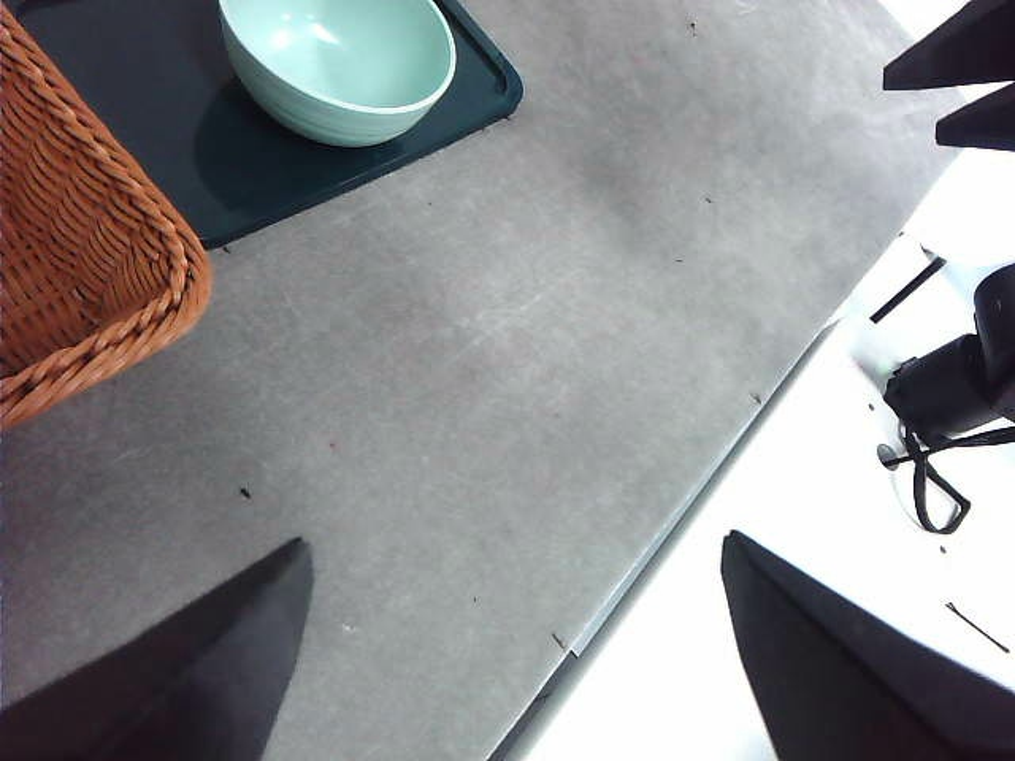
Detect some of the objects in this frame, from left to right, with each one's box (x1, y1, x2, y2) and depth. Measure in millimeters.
brown wicker basket: [0, 5, 213, 428]; 292 mm
dark tray: [11, 0, 522, 247]; 372 mm
light green bowl: [219, 0, 455, 147]; 423 mm

